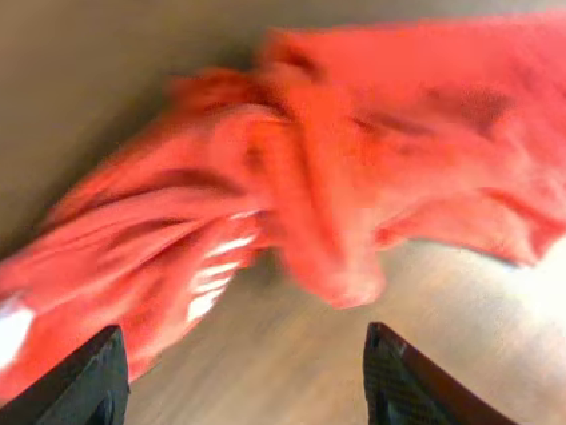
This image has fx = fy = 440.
> How far should you strafe to line up with the shirt at pixel (x=355, y=181)? (in cm) A rough figure will do. Format: JSON Count right as positive.
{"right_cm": 7}
> Please tell me the depth of the shirt at pixel (x=355, y=181) as seen from the camera. (in cm) A rough figure will do. Format: JSON
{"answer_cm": 27}
